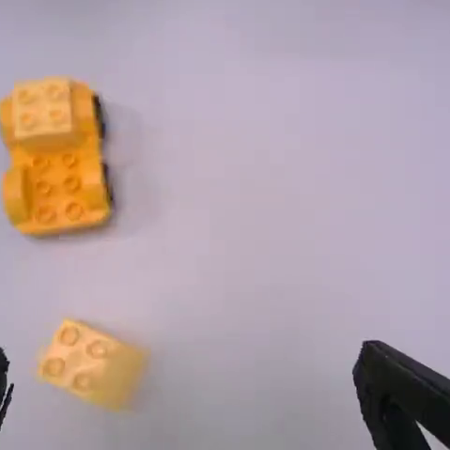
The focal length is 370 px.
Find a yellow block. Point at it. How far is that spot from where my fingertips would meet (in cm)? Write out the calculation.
Where the fingertips would meet: pixel (183, 364), depth: about 9.5 cm
Yellow block: pixel (81, 363), depth: about 17.5 cm
Ahead = object depth - fingertip depth = 17.5 - 9.5 = 8.0 cm
Right of the fingertips: about -4.8 cm
Down from the fingertips: about 2.9 cm
Total distance = sqrt(ahead^2 + right^2 + down^2) = sqrt(8.0^2 + (-4.8)^2 + 2.9^2) = 9.8 cm
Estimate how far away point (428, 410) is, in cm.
6.8
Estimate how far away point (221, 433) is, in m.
0.189
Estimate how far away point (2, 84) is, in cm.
25.4
